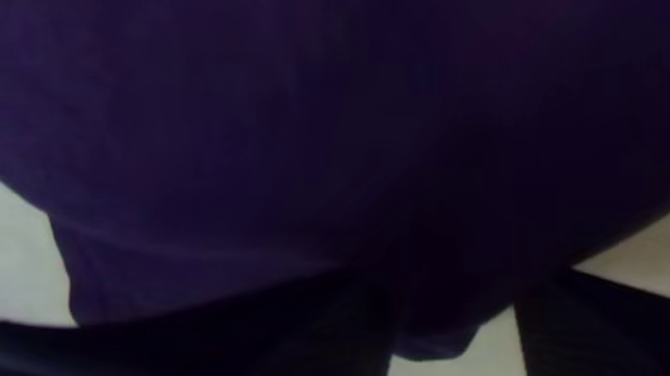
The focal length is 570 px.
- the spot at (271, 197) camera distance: 0.132 m
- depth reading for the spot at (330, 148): 0.123 m
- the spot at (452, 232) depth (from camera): 0.114 m
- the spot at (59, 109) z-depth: 0.145 m
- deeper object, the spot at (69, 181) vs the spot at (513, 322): the spot at (69, 181)
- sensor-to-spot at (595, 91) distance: 0.095 m
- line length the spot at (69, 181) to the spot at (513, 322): 0.125 m
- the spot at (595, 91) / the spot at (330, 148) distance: 0.057 m
